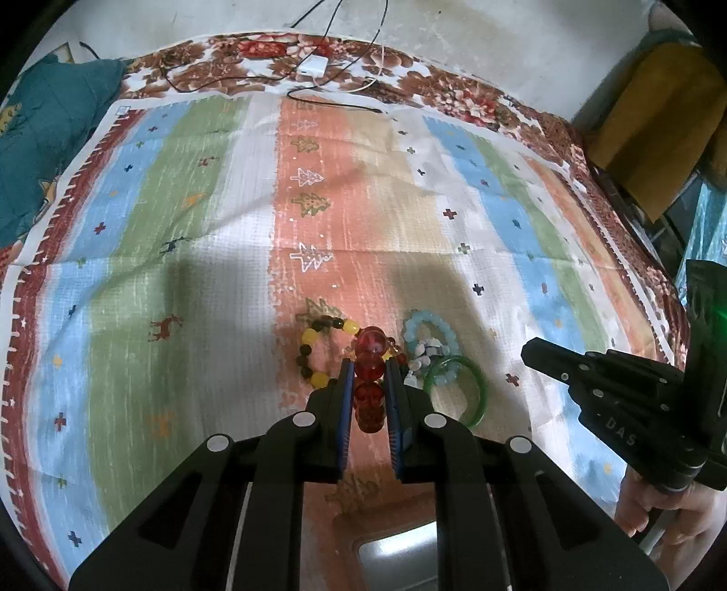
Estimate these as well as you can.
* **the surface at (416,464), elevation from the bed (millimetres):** 152
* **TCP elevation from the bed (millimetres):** 96
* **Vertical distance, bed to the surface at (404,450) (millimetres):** 148
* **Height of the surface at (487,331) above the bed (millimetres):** 0
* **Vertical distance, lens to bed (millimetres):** 222
